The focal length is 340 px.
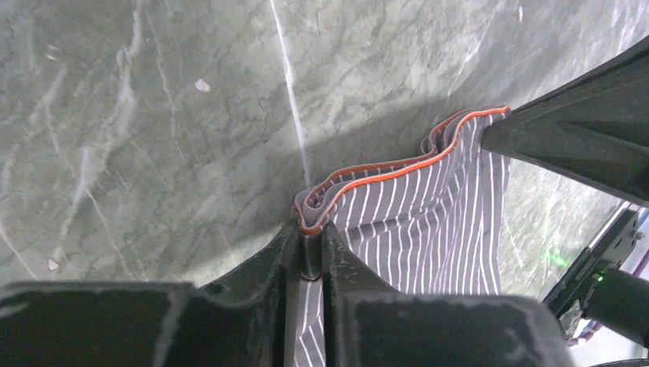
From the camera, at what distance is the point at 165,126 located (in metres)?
0.12

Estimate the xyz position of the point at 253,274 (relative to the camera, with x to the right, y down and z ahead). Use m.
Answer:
(-0.018, 0.023, 0.087)

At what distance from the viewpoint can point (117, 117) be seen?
113mm

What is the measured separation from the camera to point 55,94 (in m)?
0.10

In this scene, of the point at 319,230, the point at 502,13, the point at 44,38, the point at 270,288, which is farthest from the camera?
the point at 502,13

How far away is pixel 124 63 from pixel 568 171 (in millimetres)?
199

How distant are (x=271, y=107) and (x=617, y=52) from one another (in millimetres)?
300

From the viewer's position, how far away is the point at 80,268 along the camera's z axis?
120 millimetres

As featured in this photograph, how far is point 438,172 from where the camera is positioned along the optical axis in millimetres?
182

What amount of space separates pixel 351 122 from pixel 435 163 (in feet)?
0.17

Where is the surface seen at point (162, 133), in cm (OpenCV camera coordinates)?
(-5.7, -1.7, 12.1)

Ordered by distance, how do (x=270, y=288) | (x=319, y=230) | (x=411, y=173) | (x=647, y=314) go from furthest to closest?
1. (x=647, y=314)
2. (x=411, y=173)
3. (x=319, y=230)
4. (x=270, y=288)

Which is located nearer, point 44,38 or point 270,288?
point 270,288

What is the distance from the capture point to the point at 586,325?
0.40 metres

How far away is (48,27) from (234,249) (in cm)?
9.8

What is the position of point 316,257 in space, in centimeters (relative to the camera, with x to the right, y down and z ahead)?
(-0.3, 2.9, 13.6)

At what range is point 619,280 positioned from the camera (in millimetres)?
346

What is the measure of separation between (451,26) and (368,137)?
0.240 ft

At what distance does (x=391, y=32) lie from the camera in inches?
6.20

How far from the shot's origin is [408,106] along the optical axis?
0.18m

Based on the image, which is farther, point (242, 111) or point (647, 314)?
point (647, 314)

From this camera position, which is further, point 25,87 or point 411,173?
point 411,173

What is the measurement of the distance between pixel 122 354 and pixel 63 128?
10.4 centimetres
